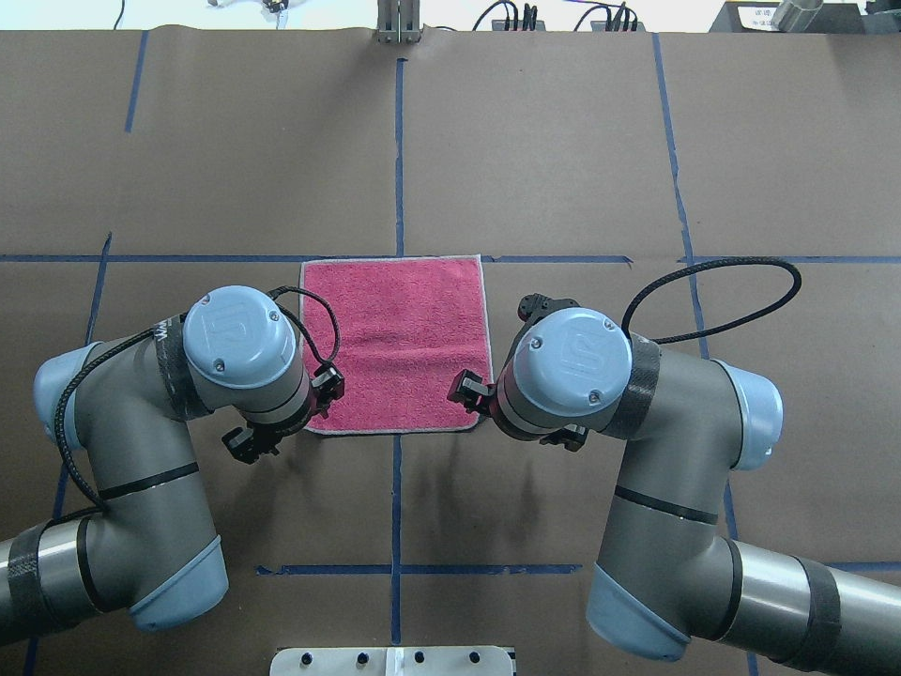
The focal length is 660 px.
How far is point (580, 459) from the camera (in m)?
0.802
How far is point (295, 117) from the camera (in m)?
0.981
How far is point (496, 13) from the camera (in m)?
1.169
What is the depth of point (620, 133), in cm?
97.5
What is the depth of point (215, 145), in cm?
96.6
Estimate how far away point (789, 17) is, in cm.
108.0
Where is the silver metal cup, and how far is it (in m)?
(791, 16), 1.079 m
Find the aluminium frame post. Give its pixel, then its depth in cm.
(397, 21), 98.9 cm
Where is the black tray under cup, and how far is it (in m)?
(735, 17), 1.103 m
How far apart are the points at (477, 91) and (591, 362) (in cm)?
66.6
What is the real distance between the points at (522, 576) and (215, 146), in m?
0.724
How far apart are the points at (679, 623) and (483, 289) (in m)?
0.506
